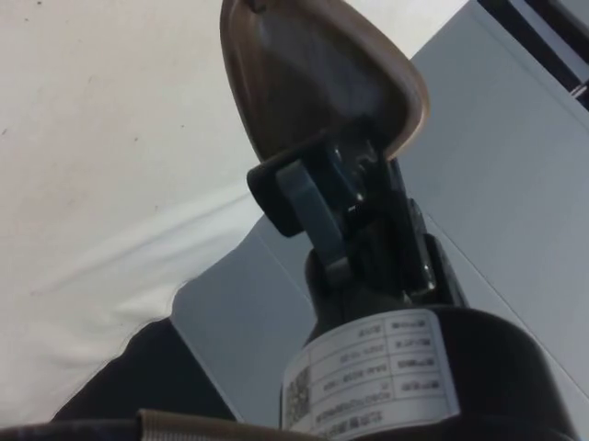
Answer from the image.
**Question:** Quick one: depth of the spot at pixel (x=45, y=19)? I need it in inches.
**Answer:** Around 13.5 inches.

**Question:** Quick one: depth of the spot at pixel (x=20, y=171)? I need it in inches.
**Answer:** Around 17.5 inches.

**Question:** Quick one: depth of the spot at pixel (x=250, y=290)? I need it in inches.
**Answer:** Around 63.7 inches.

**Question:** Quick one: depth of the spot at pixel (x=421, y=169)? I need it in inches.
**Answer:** Around 55.6 inches.

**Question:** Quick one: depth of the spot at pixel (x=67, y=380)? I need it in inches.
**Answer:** Around 38.5 inches.

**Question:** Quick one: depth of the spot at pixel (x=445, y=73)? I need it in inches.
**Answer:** Around 54.1 inches.

